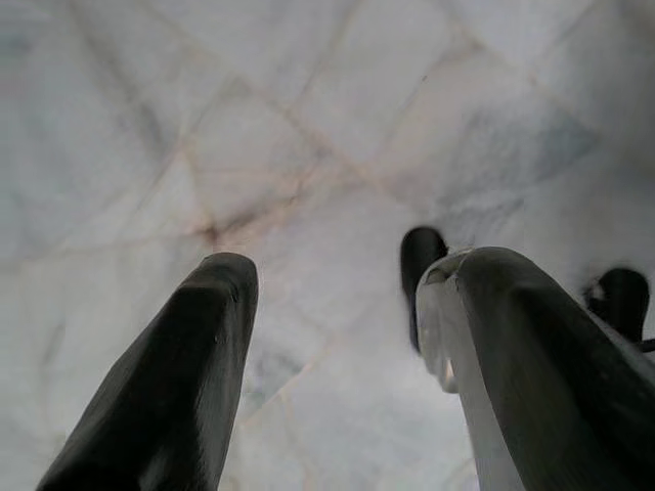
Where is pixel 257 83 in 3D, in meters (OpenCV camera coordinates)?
(-0.116, -0.248, 0.627)

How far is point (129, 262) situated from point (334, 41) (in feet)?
1.559

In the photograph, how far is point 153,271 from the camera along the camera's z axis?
675mm

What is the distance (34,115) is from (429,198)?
683 mm

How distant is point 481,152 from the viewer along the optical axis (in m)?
0.599

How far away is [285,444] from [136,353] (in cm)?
69.0

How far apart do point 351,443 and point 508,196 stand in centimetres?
44.9

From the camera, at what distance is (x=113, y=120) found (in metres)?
0.667

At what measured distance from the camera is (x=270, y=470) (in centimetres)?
68.6

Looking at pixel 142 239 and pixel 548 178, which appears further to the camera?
pixel 142 239

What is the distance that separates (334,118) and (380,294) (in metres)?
0.273

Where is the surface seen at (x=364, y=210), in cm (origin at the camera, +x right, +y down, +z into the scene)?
(4.6, -5.5, 62.5)

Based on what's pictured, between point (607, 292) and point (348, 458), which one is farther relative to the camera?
point (348, 458)

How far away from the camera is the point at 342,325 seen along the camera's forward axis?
2.100ft

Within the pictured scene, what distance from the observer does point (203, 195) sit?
65.2cm

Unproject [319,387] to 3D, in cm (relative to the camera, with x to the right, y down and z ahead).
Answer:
(-2.2, 22.1, 65.8)

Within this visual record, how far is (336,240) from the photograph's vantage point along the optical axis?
0.641 m

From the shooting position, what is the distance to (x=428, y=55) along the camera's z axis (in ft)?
1.955

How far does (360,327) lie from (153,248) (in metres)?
0.357

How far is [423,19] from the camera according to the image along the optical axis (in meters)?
0.592
